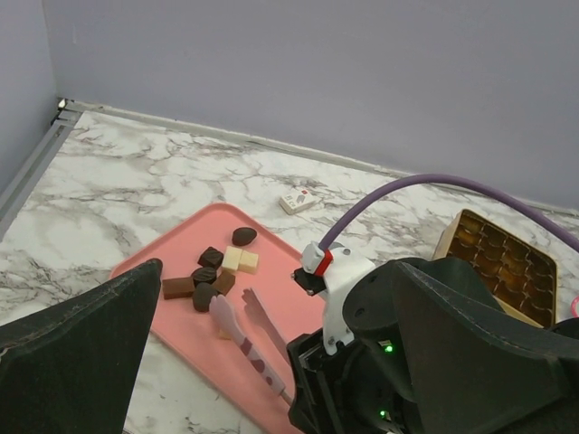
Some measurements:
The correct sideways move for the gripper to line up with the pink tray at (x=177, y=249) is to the left.
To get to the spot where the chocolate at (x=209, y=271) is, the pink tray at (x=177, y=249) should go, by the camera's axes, 48 mm to the right, 27 mm down and 28 mm back.
